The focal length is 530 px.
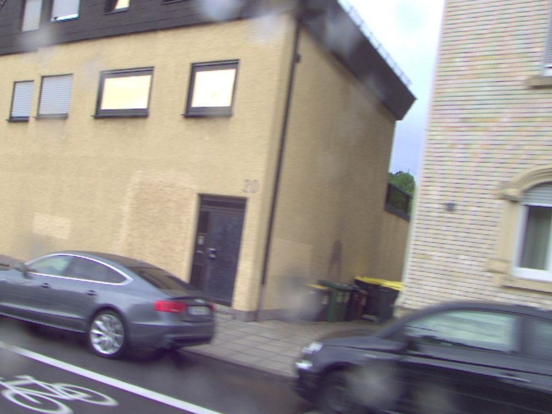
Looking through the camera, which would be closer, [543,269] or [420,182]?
[543,269]

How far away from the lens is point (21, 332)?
25.8 ft

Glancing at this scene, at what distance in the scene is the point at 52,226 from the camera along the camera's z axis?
1507cm

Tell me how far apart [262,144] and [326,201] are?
3.77 meters

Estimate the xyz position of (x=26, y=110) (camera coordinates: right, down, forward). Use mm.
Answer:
(-8111, -3063, 16754)

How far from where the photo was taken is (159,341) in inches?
274

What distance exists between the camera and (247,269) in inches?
470

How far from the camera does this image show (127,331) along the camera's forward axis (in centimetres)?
701

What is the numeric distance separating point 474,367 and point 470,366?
0.05m

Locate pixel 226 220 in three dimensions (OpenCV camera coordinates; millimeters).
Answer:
(-1161, 297, 12454)

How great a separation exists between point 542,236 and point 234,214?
6.05m

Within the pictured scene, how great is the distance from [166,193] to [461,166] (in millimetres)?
6716

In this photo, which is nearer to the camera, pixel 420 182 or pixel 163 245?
pixel 420 182

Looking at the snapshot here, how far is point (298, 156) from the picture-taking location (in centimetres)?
1347

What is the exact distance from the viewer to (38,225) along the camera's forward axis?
15.4 metres

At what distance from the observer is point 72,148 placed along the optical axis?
15.1m

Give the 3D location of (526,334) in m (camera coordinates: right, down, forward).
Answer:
(2.32, 1.16, 5.31)

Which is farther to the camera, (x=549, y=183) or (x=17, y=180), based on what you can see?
(x=17, y=180)

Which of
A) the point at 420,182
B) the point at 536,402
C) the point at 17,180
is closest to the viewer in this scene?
the point at 536,402

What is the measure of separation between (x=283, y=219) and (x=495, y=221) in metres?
4.75

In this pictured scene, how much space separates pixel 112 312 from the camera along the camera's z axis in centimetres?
717

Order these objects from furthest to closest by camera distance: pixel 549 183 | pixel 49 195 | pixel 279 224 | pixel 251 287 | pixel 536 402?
pixel 49 195 > pixel 279 224 > pixel 251 287 > pixel 549 183 > pixel 536 402

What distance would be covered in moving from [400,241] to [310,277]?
8635mm
